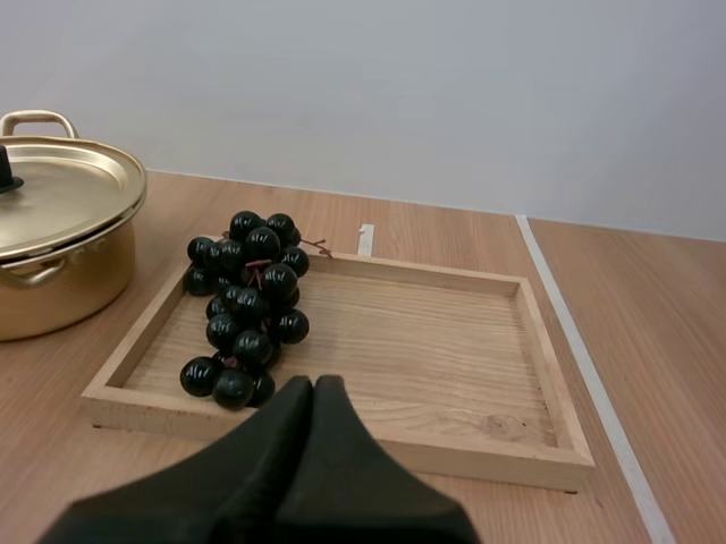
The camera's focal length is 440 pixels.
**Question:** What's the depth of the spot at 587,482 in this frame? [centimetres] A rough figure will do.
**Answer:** around 24 centimetres

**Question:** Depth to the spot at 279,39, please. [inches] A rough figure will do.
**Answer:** around 16 inches

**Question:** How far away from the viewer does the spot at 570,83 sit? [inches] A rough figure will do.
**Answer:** around 16 inches

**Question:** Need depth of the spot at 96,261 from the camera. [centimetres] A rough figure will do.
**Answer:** around 28 centimetres

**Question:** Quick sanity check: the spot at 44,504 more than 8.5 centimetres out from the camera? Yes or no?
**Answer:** yes

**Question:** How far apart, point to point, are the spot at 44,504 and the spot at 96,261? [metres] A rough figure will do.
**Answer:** around 0.14 metres

